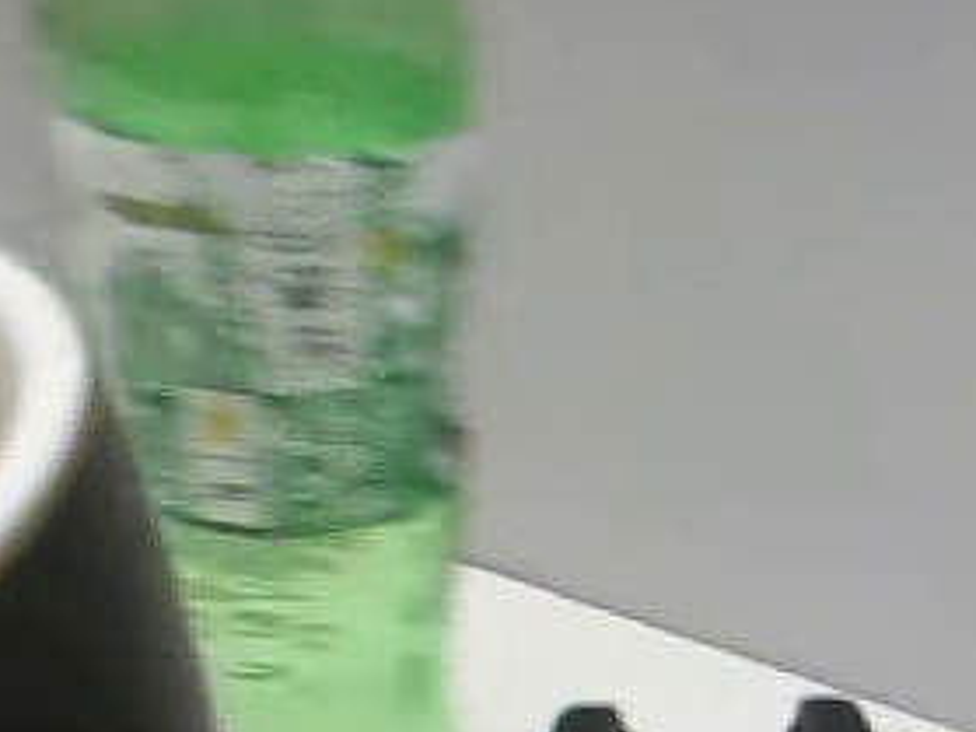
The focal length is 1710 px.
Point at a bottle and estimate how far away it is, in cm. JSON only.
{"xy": [257, 47], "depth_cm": 22.6}
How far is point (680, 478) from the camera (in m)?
0.40
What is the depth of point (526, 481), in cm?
41.5
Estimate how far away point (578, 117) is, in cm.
37.0
